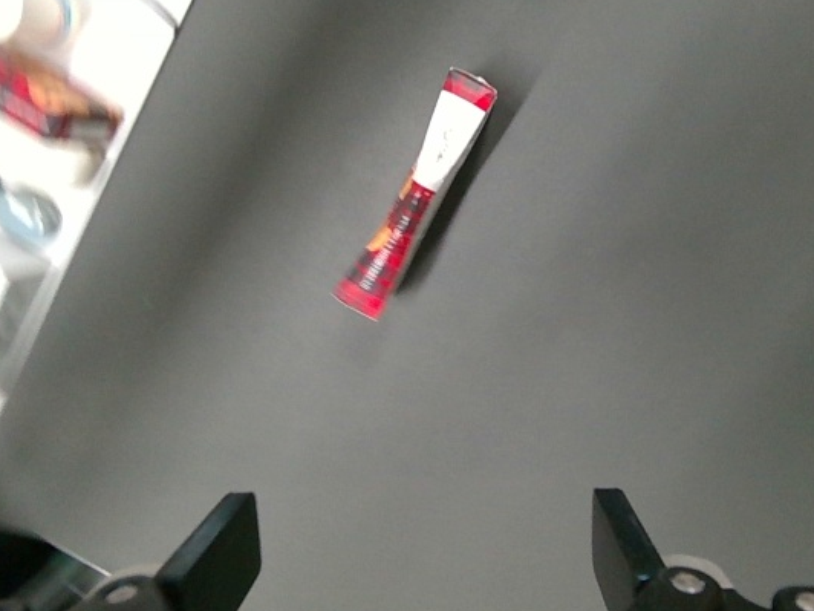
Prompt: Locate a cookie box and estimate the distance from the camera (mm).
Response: [416, 196], 468 millimeters

